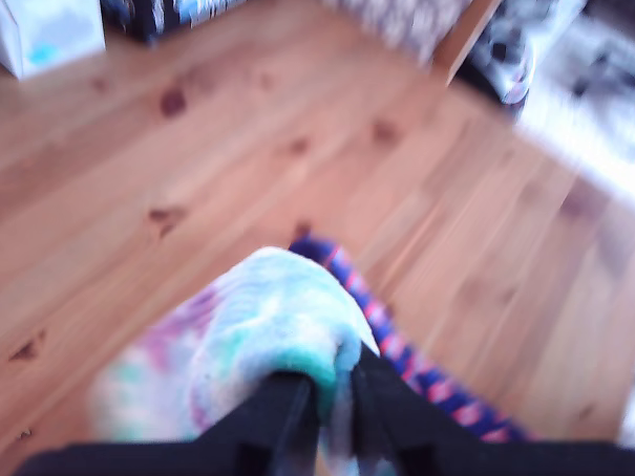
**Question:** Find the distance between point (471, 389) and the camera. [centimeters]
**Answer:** About 39.3cm

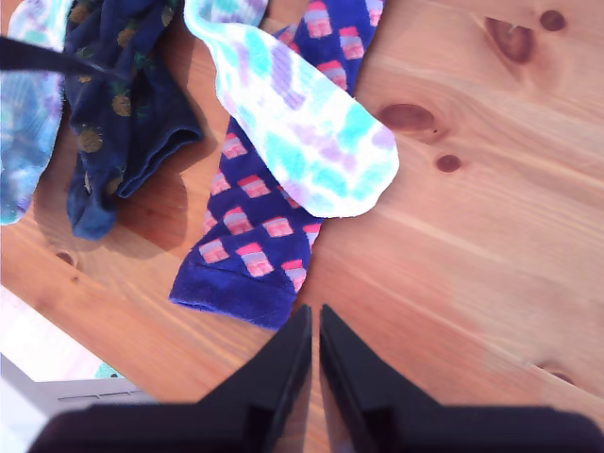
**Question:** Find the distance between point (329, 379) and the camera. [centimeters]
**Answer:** About 10.4cm

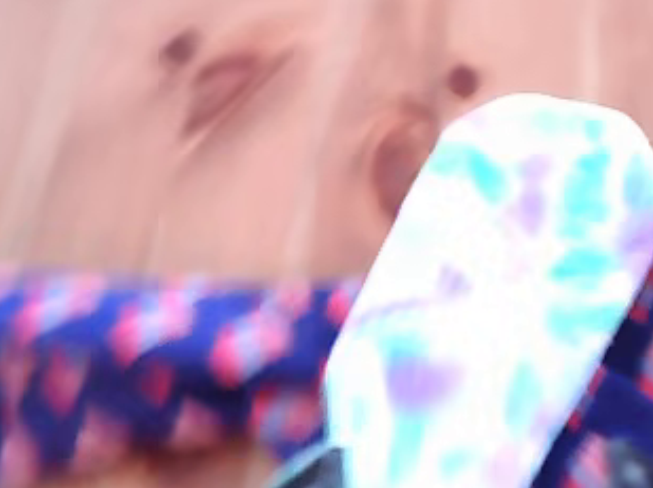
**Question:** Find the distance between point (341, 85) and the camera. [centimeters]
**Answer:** About 32.2cm

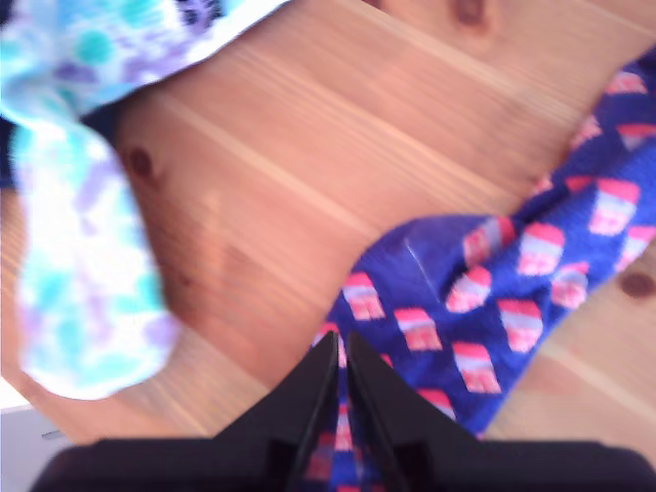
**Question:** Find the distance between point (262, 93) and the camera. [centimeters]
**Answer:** About 24.1cm

